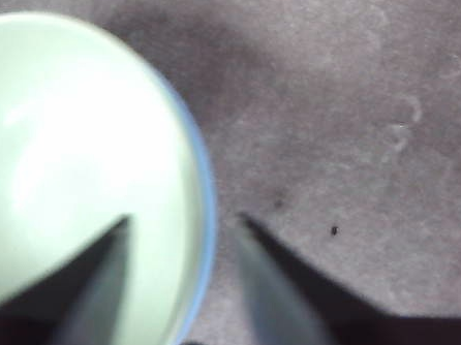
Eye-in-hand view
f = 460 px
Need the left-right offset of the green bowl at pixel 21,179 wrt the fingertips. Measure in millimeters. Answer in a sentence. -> To line the gripper up with the green bowl at pixel 21,179, it needs to move 75 mm to the left.
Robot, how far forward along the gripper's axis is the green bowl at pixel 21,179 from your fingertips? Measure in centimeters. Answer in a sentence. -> Ignoring sideways offset, the green bowl at pixel 21,179 is ahead of the fingertips along the gripper's pointing direction by 7.9 cm.
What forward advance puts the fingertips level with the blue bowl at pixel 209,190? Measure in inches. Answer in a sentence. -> Moving straight along its axis, the tool tip reaches the level of the blue bowl at pixel 209,190 after 1.1 in.
